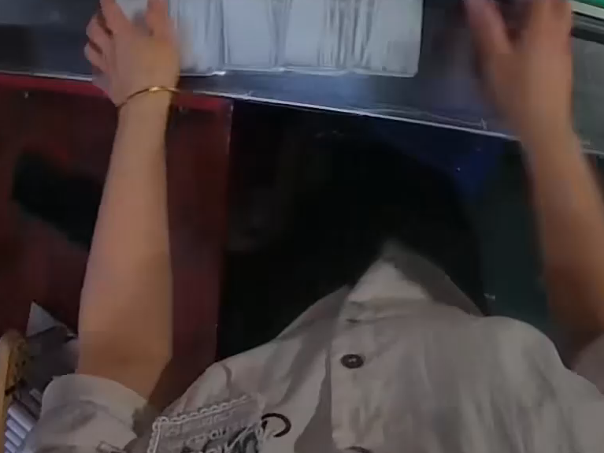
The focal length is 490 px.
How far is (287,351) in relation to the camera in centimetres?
29.8

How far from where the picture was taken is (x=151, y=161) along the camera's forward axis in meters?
0.361

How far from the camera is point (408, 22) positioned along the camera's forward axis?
37.5cm

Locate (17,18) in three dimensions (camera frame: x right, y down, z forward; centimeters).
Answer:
(-33.2, -22.3, 44.5)

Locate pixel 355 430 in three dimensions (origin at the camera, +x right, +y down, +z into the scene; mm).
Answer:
(24, 100, 220)

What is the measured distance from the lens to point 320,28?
1.277ft

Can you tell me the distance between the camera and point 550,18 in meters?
0.305

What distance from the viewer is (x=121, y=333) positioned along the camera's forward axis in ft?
1.083

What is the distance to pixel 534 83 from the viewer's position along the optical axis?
31.0cm

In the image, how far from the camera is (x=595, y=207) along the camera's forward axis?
1.029 ft

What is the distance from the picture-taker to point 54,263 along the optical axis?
1.942 feet
